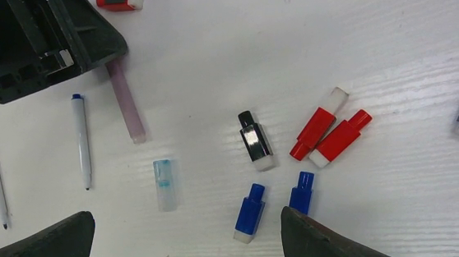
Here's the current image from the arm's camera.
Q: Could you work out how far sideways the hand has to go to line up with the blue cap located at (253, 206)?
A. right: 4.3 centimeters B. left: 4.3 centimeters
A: A
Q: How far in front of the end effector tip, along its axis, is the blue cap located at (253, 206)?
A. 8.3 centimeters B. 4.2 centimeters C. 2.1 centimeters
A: B
